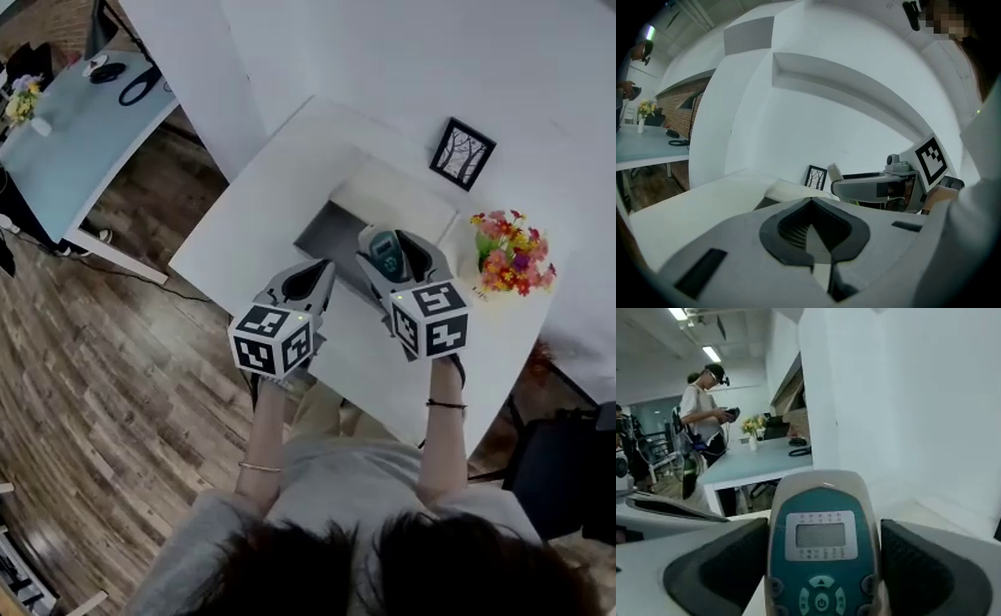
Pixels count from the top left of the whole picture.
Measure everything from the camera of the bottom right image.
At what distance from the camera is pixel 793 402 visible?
110.7cm

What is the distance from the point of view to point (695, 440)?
1572 millimetres

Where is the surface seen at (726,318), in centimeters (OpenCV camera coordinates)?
(-167.7, -272.5, 281.2)

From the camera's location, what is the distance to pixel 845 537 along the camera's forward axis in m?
0.101

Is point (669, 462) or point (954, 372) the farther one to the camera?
point (669, 462)

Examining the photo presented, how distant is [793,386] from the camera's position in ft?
7.360

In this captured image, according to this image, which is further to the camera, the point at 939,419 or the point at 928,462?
the point at 928,462

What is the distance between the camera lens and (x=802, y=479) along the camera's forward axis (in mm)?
118

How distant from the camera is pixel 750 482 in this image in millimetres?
1011

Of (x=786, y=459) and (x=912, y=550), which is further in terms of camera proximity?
(x=786, y=459)

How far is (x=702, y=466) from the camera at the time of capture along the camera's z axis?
5.393 ft

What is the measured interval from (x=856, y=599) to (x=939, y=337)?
497 millimetres

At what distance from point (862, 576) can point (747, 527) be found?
6.7 centimetres

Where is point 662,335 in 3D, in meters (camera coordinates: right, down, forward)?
(-3.415, -2.678, 2.992)

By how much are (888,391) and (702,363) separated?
19.081ft

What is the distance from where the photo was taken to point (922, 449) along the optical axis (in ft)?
1.504

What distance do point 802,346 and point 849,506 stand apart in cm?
88.1
